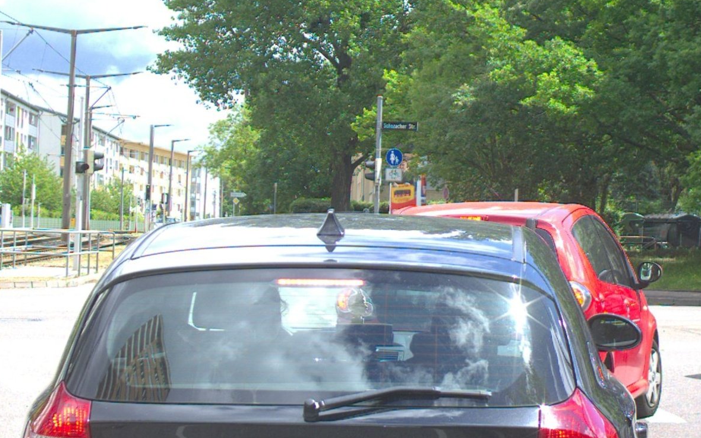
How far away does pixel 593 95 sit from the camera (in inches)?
1728

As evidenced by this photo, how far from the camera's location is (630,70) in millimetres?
44940

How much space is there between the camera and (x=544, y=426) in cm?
469

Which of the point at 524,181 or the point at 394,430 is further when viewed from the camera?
the point at 524,181

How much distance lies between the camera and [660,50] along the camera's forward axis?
44.1 meters

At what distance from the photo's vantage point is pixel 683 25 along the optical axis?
43917 millimetres

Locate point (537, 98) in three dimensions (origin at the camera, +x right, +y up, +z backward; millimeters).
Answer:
(4602, 2950, -50153)

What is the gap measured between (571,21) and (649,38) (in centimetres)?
1008

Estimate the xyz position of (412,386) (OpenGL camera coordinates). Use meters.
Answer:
(0.15, -0.41, -5.01)

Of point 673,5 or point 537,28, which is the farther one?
point 537,28

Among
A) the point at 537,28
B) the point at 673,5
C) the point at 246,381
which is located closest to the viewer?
the point at 246,381

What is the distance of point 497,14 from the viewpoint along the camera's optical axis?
176 feet

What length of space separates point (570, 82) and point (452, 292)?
40.1m

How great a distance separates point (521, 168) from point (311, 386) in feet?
154

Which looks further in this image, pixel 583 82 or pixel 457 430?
pixel 583 82

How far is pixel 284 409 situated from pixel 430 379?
0.59 m

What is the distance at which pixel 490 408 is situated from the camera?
459 cm

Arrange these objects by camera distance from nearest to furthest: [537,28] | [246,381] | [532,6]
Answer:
[246,381] → [532,6] → [537,28]

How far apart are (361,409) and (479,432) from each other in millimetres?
280

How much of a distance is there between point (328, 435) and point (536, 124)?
48.9 meters

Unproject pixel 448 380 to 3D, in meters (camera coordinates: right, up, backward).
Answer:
(0.25, -0.41, -5.17)

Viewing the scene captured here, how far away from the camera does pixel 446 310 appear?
499 centimetres

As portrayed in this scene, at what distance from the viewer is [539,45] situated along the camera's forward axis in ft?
148
